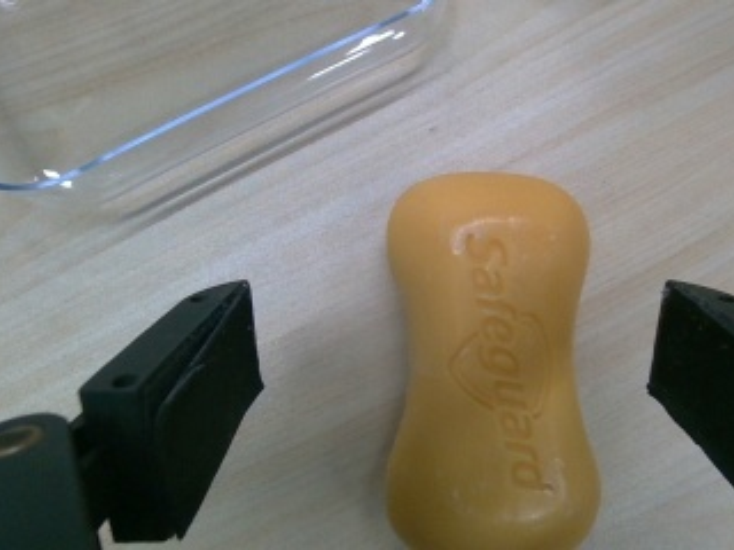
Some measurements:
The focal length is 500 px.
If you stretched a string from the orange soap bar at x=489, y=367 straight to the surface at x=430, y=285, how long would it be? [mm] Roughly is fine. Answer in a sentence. My estimate is 23 mm.
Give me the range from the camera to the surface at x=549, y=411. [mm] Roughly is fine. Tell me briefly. Looks like 109 mm.
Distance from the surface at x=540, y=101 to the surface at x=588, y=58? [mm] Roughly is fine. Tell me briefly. Around 22 mm, point to point.
